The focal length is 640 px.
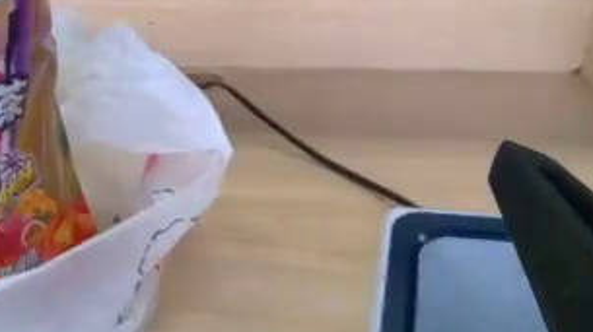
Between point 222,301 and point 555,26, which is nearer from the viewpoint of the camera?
point 222,301

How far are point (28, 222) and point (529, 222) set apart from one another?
0.239 metres

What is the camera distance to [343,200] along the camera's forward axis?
409mm

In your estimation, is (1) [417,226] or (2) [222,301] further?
(2) [222,301]

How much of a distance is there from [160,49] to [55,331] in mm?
404

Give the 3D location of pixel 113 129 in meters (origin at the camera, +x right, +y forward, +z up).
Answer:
(-0.100, 0.341, 0.020)

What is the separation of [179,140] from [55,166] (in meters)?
0.067

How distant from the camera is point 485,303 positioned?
9.28 inches

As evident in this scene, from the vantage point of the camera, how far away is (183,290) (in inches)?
13.15

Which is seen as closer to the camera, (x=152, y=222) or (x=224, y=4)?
(x=152, y=222)

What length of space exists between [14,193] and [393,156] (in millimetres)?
264

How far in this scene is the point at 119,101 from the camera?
335 mm

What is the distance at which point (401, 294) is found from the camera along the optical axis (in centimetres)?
23.7

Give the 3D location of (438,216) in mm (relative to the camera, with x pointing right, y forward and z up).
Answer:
(56, 266, -21)

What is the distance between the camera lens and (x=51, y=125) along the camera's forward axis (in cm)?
28.3

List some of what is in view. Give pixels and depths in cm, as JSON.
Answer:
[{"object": "bag", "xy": [109, 307], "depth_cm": 27.1}]

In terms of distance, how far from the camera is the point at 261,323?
12.44 inches

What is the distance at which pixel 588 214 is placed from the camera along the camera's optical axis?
0.109 m
